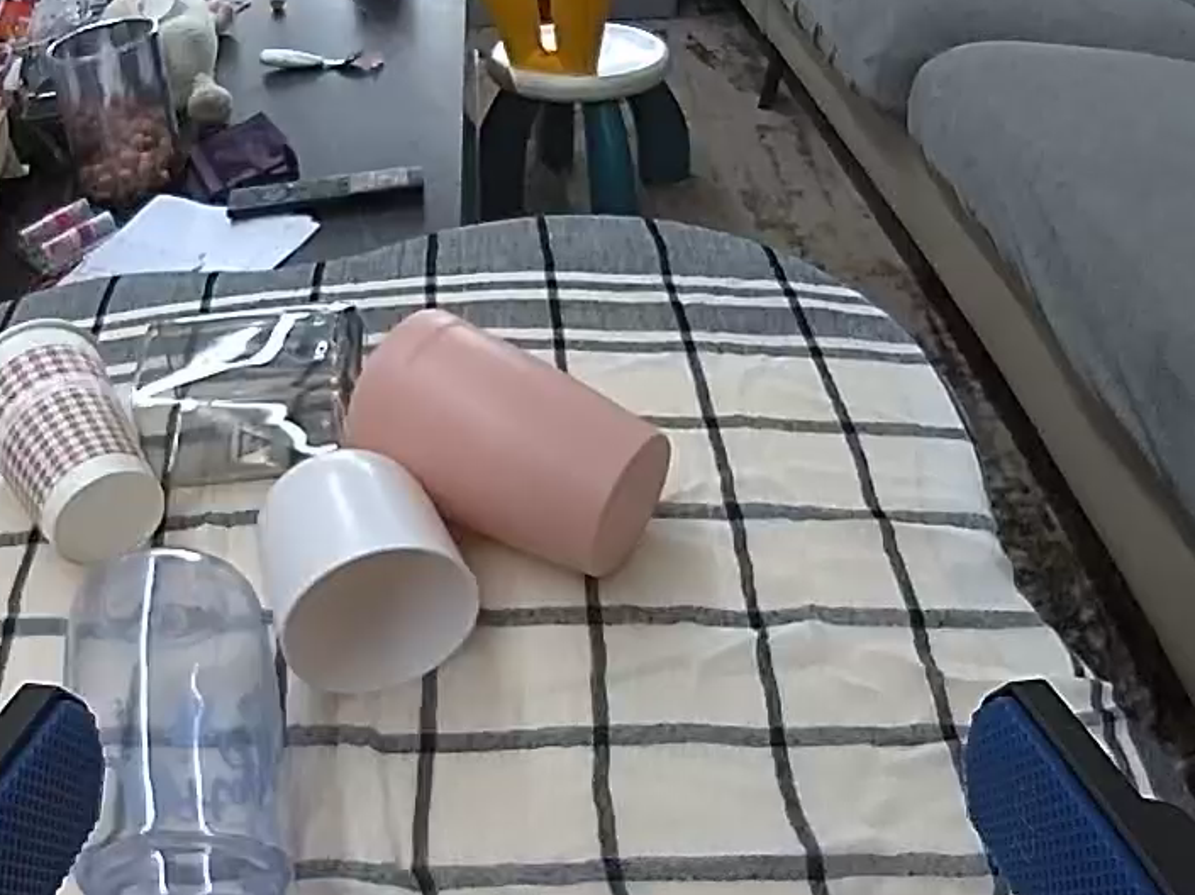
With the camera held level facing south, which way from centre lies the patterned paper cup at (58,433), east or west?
East.
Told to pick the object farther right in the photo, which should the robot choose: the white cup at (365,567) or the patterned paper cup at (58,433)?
The white cup.
